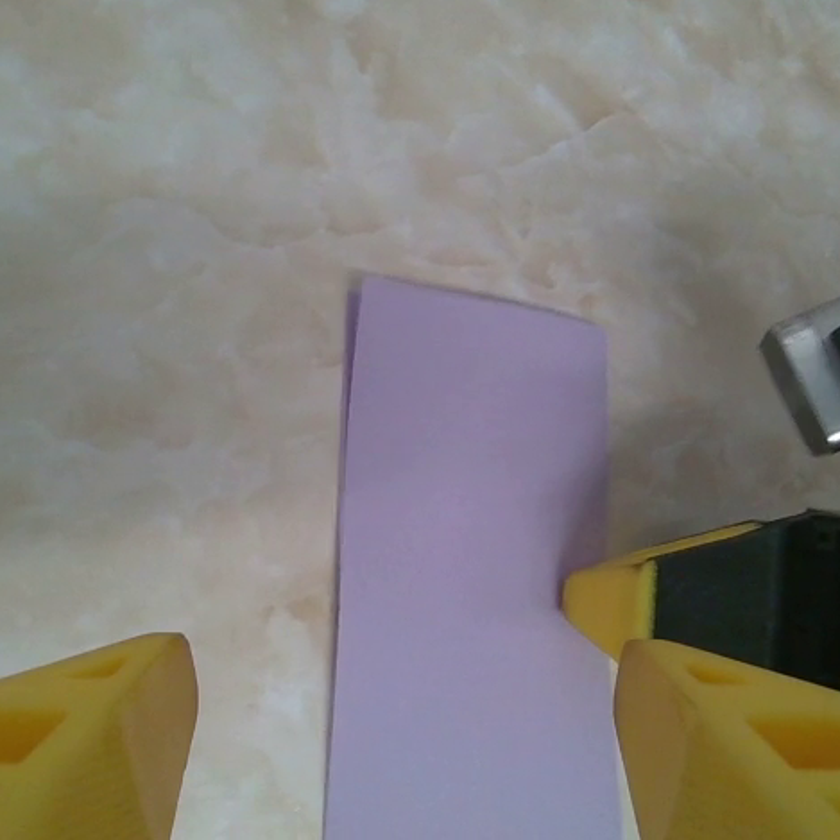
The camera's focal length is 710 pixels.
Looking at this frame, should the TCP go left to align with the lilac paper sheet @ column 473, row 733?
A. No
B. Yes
A. No
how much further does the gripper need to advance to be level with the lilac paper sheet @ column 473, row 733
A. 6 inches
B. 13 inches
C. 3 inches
C. 3 inches
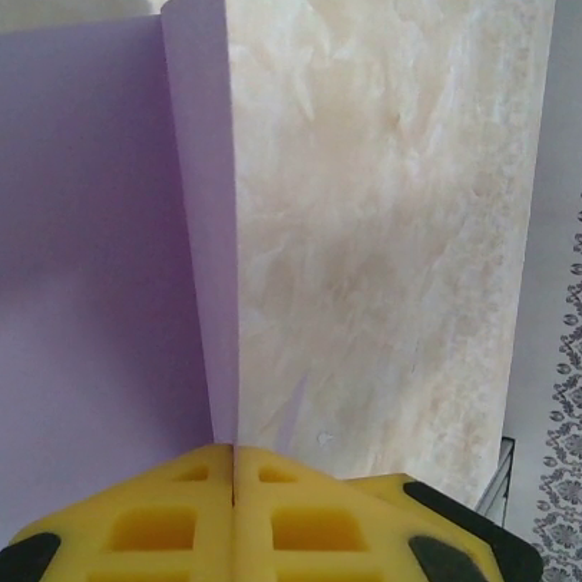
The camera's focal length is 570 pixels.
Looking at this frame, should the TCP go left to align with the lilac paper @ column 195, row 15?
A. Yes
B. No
A. Yes
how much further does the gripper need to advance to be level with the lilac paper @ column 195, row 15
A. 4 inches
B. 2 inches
A. 4 inches
